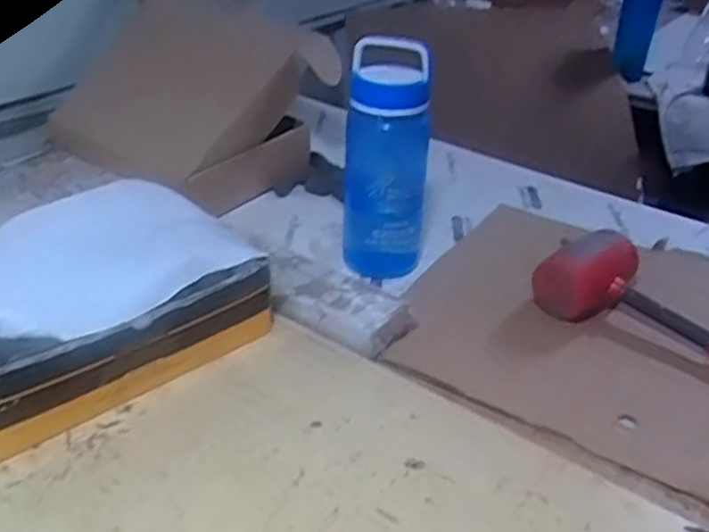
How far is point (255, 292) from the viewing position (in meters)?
0.77

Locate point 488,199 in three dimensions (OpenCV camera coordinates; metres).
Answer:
(0.233, -0.116, 1.247)

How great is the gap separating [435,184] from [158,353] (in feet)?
2.39

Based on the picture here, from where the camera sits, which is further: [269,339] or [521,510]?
[269,339]

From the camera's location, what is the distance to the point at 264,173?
113.2 centimetres

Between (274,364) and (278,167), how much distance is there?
0.45 m

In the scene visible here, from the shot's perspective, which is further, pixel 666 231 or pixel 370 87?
pixel 666 231

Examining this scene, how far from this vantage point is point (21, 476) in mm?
619

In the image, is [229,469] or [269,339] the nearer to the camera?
[229,469]

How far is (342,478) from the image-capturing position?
24.60 inches

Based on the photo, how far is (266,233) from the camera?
3.298 ft

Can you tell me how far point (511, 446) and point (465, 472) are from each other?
5.9cm

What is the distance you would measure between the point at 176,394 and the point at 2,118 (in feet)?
2.31

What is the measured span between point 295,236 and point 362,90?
0.25 metres

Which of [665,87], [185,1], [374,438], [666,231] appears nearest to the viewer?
[374,438]

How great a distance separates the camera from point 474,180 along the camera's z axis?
1253 mm

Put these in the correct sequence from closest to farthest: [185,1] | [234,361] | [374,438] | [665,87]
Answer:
[374,438] < [234,361] < [185,1] < [665,87]

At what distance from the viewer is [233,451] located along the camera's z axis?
2.171ft

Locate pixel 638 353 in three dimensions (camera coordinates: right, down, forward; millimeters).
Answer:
(334, 102, 843)

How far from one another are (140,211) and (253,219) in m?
0.23

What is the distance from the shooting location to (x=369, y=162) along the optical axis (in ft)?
2.94

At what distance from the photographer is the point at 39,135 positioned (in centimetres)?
119.1

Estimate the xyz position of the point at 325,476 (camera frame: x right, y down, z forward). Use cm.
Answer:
(-2.6, 18.4, 62.8)
